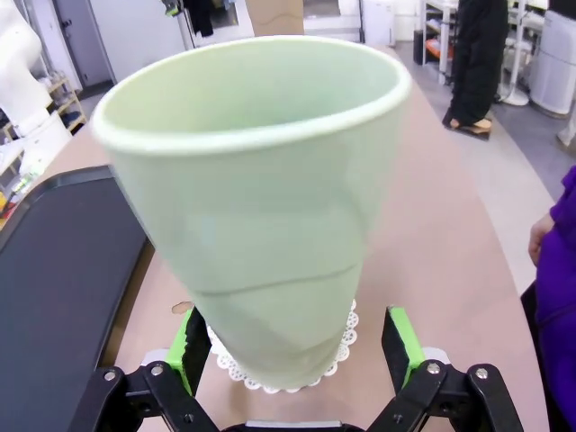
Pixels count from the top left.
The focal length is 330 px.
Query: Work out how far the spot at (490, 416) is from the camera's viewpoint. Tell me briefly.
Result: Roughly 6.6cm from the viewpoint.
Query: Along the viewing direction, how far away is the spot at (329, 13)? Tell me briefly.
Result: 314.6cm.
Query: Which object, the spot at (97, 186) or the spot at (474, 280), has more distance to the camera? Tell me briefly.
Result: The spot at (97, 186) is the farther one.
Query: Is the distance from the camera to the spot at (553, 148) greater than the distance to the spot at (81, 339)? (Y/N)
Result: Y.
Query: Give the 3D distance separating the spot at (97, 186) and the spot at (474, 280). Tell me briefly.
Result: Roughly 39.1cm in a straight line.
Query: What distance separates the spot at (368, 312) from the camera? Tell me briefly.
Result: I'd say 19.5cm.
